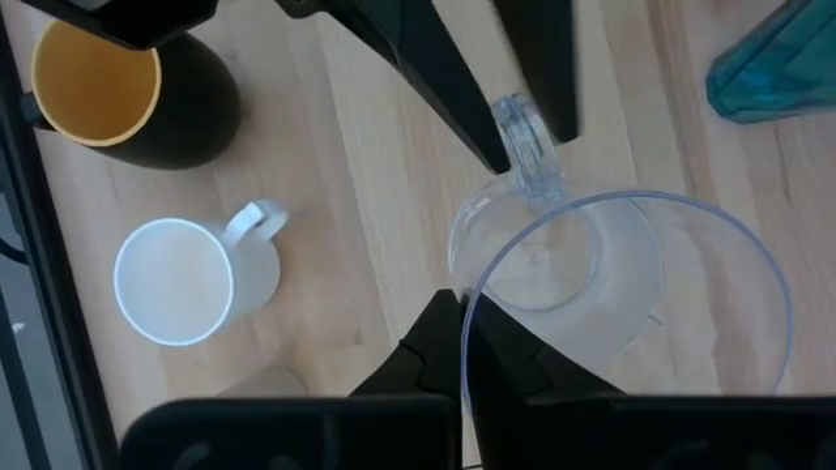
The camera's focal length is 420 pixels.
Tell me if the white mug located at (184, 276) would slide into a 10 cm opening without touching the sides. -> Yes
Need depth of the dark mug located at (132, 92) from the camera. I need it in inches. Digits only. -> 11.6
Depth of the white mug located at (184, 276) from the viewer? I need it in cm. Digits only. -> 28.7
